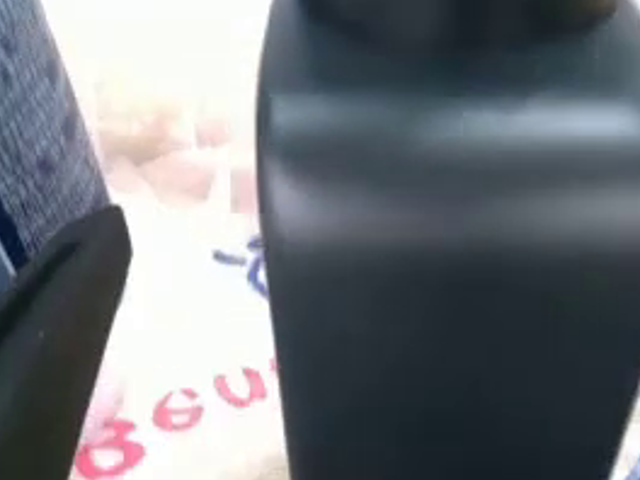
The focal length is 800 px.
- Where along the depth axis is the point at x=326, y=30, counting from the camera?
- Around 7 centimeters.
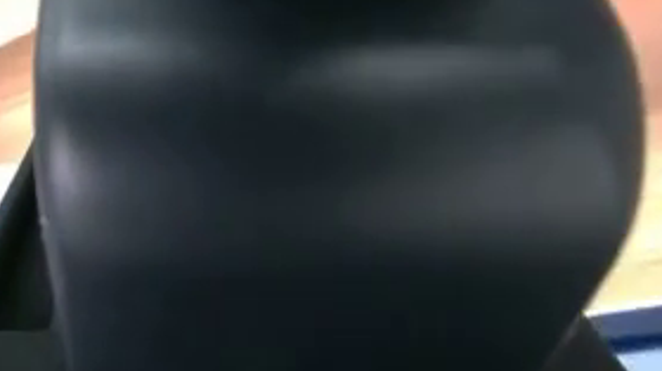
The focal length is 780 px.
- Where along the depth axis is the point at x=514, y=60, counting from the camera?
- Around 5 centimeters.
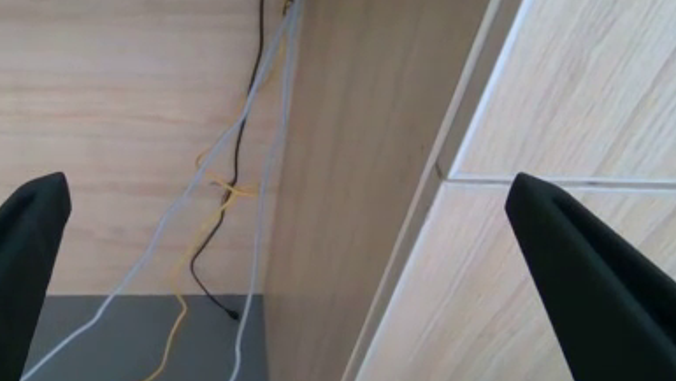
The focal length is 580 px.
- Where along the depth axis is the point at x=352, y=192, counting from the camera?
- Around 53 centimeters.
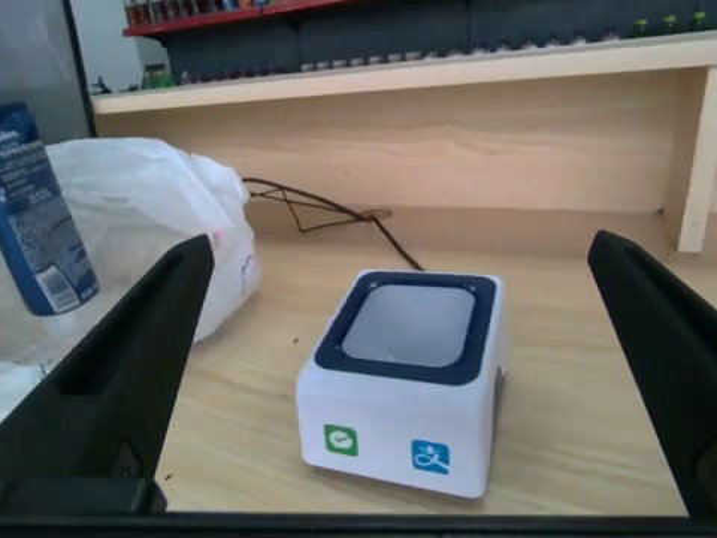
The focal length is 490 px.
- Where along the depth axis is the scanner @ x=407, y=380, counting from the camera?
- Around 23 centimeters.
